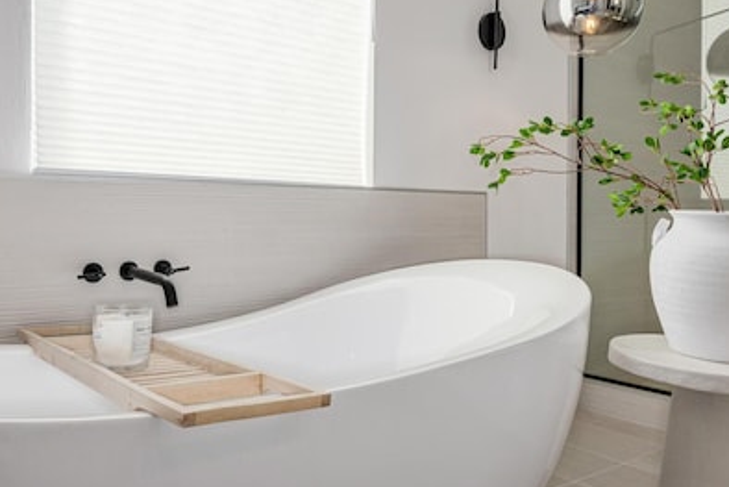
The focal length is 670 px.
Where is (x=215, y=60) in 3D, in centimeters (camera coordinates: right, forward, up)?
(-43, 189, 53)

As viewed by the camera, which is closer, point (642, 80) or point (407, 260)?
point (407, 260)

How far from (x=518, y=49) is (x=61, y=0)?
1786mm

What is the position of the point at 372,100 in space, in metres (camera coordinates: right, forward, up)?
(0.02, 2.26, 0.48)

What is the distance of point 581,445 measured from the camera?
8.24 feet

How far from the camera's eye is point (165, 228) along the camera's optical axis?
176 cm

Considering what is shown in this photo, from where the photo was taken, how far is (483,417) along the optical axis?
3.70ft

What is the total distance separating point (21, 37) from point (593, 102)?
231cm

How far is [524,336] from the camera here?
4.00 feet

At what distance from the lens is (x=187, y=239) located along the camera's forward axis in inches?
71.3

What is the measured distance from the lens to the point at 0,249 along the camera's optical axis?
4.88 feet

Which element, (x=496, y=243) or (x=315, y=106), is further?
(x=496, y=243)

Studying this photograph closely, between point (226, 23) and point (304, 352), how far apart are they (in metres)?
0.97

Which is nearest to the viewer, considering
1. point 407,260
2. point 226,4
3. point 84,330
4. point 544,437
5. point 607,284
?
point 544,437

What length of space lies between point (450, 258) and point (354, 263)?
45cm

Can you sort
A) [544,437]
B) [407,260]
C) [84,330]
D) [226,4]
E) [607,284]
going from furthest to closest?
[607,284]
[407,260]
[226,4]
[84,330]
[544,437]

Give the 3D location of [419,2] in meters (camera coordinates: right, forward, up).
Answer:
(0.19, 2.39, 0.85)

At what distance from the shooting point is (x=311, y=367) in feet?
5.87

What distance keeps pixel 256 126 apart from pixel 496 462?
4.01 feet

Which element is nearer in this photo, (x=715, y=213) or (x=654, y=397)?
(x=715, y=213)

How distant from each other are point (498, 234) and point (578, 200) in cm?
51

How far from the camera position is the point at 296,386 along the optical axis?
0.97 m

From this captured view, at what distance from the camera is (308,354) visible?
5.89ft
